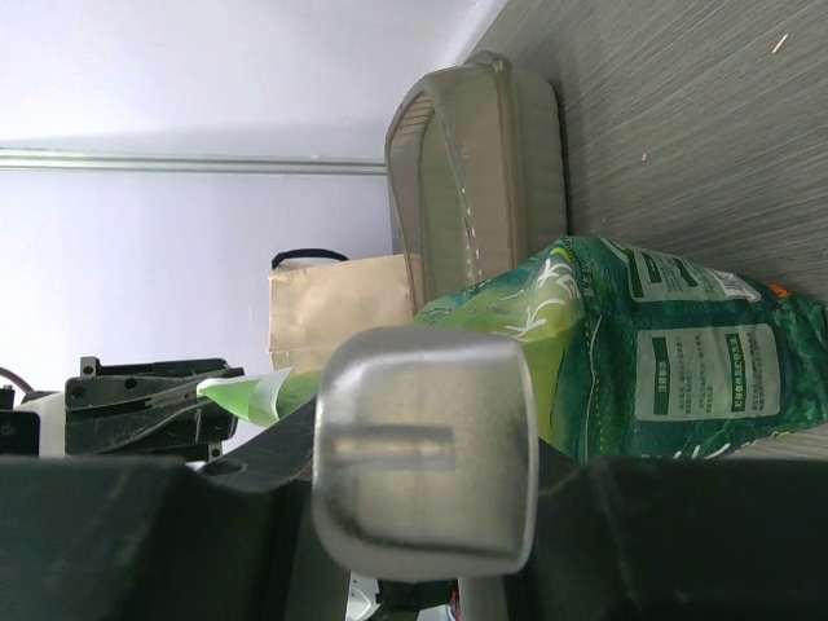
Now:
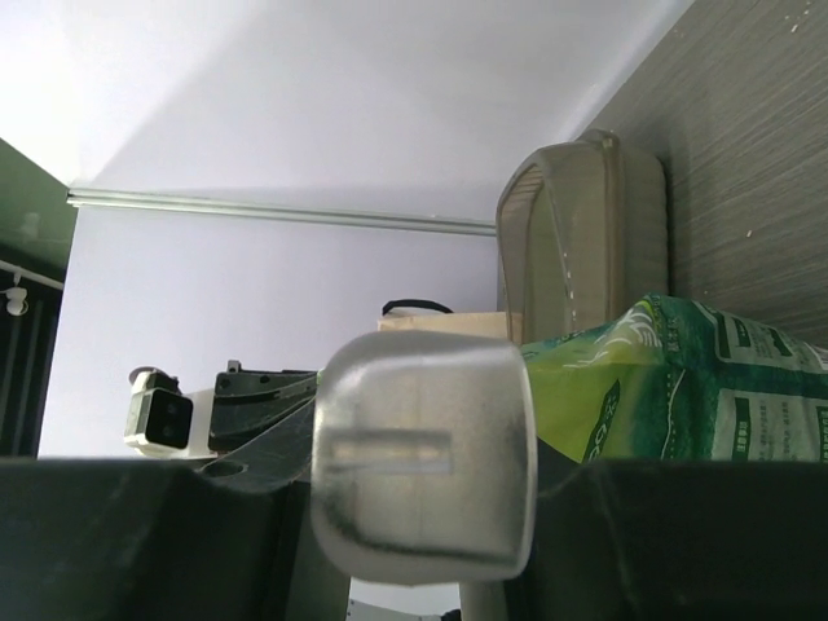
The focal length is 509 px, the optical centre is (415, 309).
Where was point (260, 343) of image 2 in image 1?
[138, 313]
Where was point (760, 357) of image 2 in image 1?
[671, 292]
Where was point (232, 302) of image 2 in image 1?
[96, 271]
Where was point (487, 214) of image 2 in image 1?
[373, 151]
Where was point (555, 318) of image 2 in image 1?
[455, 257]
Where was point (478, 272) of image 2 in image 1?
[370, 213]
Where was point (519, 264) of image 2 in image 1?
[413, 203]
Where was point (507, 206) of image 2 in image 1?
[396, 140]
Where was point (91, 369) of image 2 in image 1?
out of view
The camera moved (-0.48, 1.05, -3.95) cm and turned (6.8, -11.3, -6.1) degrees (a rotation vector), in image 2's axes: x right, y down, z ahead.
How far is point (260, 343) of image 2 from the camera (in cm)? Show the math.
In image 1: (138, 313)
Lens distortion: small
Without the rotation = (138, 313) rotated by (-6.8, 11.3, 6.1) degrees = (254, 349)
Shift in x = 254 − 260 = -6 px, too small to triangulate
Depth ≈ 110.9 cm
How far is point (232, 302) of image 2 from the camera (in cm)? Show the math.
In image 1: (96, 271)
Lens distortion: small
Without the rotation = (96, 271) rotated by (-6.8, 11.3, 6.1) degrees = (225, 307)
Shift in x = 225 − 232 = -7 px, too small to triangulate
Depth ≈ 111.8 cm
